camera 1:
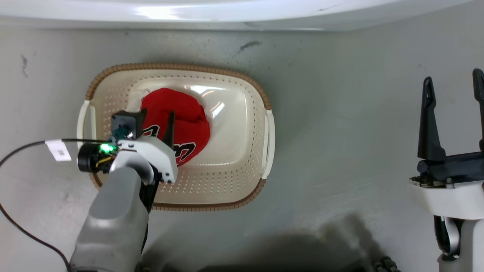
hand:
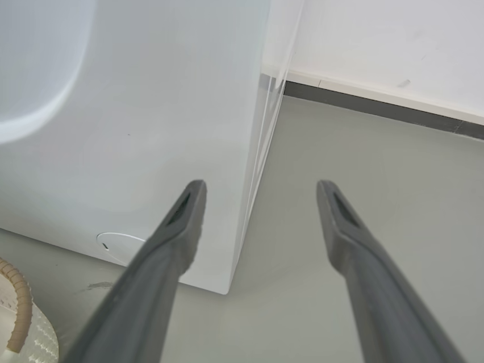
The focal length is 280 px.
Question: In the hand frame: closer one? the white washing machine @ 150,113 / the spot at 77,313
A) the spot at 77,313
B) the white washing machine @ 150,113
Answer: B)

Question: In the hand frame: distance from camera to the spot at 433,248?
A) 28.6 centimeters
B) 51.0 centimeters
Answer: B)

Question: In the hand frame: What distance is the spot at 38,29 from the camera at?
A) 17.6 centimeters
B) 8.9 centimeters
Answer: A)

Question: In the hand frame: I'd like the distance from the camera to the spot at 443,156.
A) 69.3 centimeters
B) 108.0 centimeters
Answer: A)

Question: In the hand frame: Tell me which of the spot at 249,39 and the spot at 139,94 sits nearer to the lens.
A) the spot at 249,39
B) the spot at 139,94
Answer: A)

